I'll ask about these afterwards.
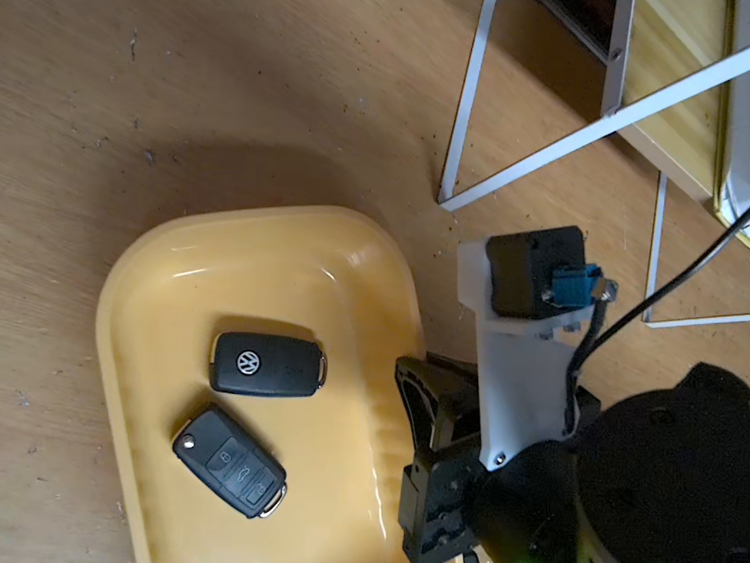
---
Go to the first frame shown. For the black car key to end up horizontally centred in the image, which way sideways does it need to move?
Right

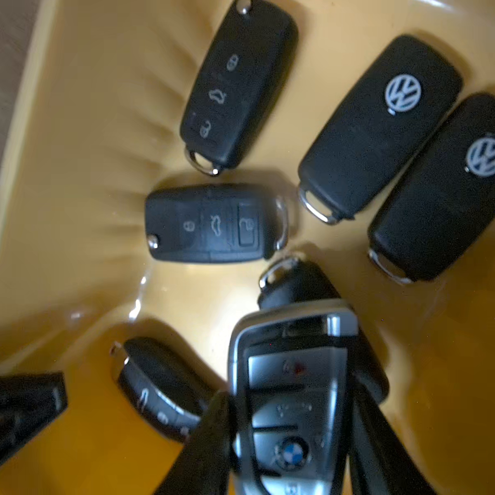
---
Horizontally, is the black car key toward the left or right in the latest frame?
Right

